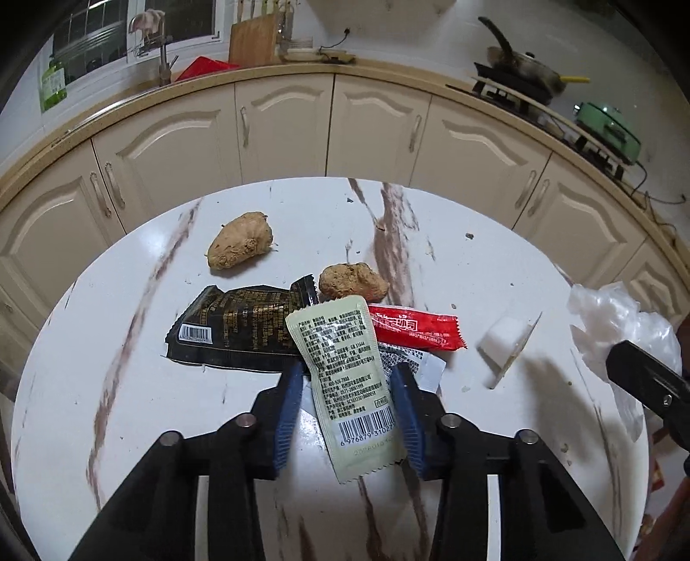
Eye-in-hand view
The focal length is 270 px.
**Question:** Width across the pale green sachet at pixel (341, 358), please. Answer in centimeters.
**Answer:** roughly 3 centimeters

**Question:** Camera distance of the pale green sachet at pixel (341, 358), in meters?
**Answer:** roughly 0.12 meters

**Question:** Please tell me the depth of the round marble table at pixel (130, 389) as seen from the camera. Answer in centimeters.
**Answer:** roughly 11 centimeters

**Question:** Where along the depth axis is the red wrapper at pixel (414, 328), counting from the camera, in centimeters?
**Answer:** roughly 14 centimeters

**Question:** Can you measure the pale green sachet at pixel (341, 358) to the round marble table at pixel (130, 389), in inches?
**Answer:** roughly 5 inches

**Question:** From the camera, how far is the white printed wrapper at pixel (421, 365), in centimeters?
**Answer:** roughly 13 centimeters

